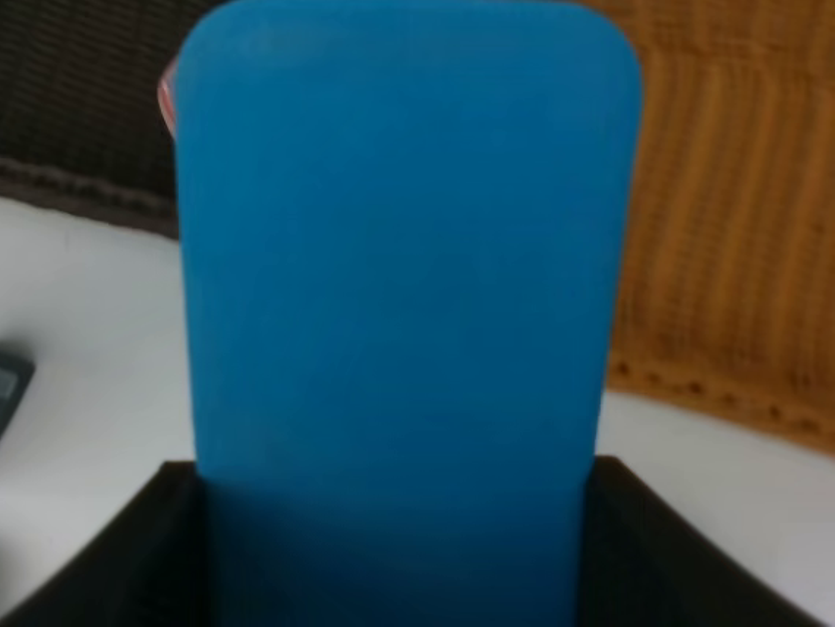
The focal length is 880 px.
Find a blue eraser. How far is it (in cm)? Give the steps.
Pixel: (403, 292)
Edges: (186, 311), (611, 311)
Size in the image = 611 − 186 = 425 px
True size ≈ 4.9 cm
Distance = focal length × true size ÷ size in the image = 880 × 4.9 ÷ 425 = 10.1 cm
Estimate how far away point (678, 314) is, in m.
0.370
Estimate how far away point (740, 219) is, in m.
0.377
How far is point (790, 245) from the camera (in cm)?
37.1
